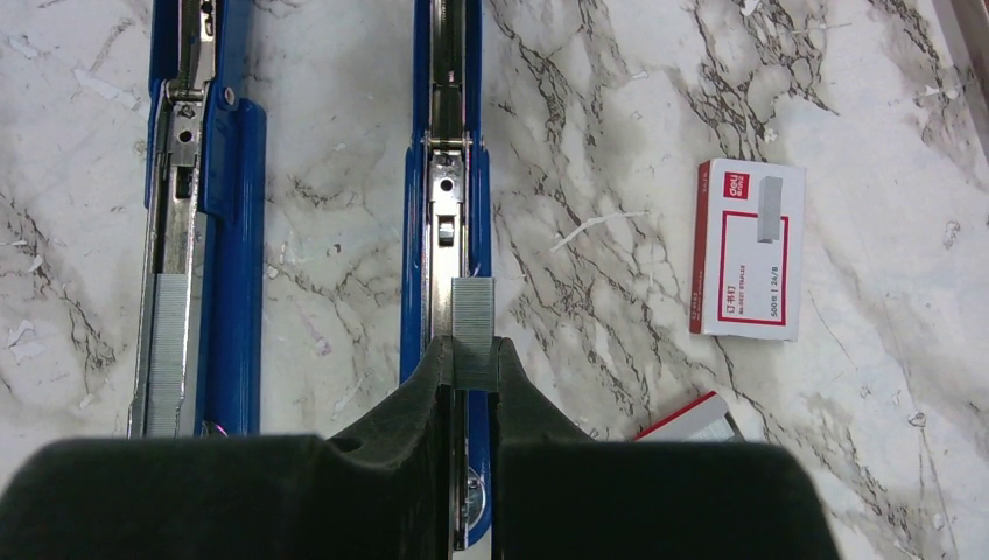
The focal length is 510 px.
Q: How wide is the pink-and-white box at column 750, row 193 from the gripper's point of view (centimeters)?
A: It's about 4.1 centimeters across.
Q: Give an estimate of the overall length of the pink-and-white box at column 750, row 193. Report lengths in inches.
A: Roughly 2.6 inches.
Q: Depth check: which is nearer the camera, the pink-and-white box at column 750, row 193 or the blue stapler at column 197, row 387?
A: The blue stapler is nearer the lens.
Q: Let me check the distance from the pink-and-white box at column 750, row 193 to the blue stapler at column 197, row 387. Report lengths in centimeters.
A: Just about 21.1 centimeters.
